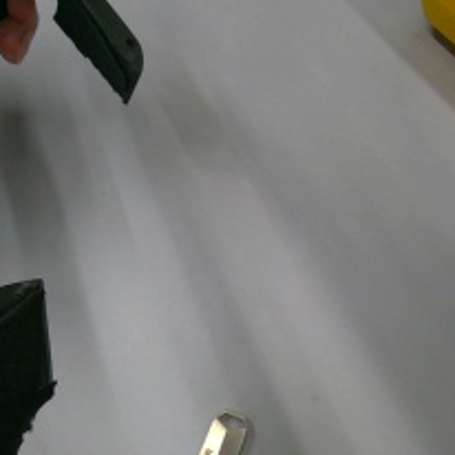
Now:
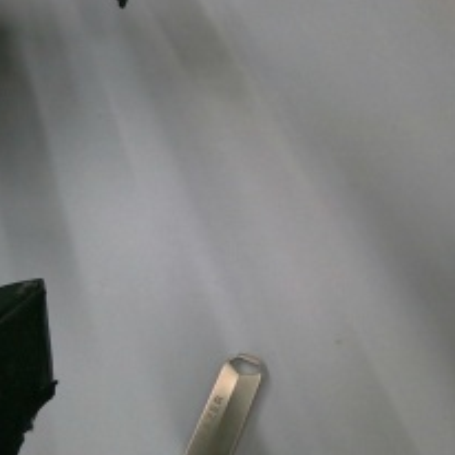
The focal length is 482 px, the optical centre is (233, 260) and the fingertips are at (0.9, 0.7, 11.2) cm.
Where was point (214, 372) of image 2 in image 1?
[205, 426]
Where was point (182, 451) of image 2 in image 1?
out of view
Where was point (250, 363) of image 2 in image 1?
[236, 418]
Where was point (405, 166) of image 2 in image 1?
[373, 235]
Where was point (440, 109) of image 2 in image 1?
[405, 182]
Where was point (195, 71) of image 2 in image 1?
[191, 150]
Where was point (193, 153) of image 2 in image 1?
[189, 226]
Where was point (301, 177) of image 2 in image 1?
[283, 247]
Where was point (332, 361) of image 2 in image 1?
[309, 415]
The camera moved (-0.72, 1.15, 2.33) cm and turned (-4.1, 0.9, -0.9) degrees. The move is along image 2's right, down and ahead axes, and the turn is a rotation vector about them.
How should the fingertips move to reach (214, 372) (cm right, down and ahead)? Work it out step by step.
Same point in image 1: (205, 426)
Lens distortion: small
Without the rotation = (205, 426) rotated by (4.1, -0.9, 0.9) degrees = (196, 388)
Shift in x = 196 − 214 = -18 px
Pixels from centre = 196 − 233 = -37 px
Depth = (focal length × move right − pixels from centre × move ahead) ÷ shift = (482 × (-0.72) − (-37) × 2.33) ÷ (-18) = (-347.04 − (-86.21)) ÷ (-18) = -260.83 ÷ (-18) = 14.5 cm
Right of the camera = (x − centre x) × depth ÷ focal length = (214 − 233) × 14.5 ÷ 482 = -0.6 cm
Down from the camera = (y − centre y) × depth ÷ focal length = (372 − 260) × 14.5 ÷ 482 = 3.4 cm
Offset = (right, down, depth) − fingertips = (-0.6, 3.4, 14.5) − (0.9, 0.7, 11.2) = (-1.5, 2.7, 3.3) cm
If I closed now, would that point be between the fingertips? no
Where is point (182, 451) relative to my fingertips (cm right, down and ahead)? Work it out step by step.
Same point in image 1: out of view, so can't triangulate
Depth ≈ 13.5 cm
Right of the camera = (x − centre x) × depth ÷ focal length = (182 − 233) × 13.5 ÷ 482 = -1.4 cm
Down from the camera = (y − centre y) × depth ÷ focal length = (451 − 260) × 13.5 ÷ 482 = 5.3 cm
Offset = (right, down, depth) − fingertips = (-1.4, 5.3, 13.5) − (0.9, 0.7, 11.2) = (-2.3, 4.6, 2.3) cm
If I closed now, would that point be between the fingertips? no
